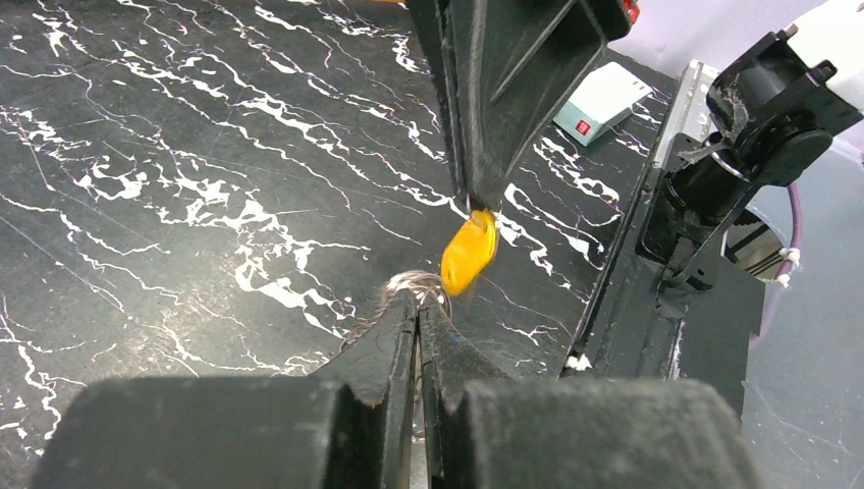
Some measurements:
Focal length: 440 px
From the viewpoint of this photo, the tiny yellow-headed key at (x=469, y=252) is 16 cm away.
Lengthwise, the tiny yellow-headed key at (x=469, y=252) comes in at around 3 cm.
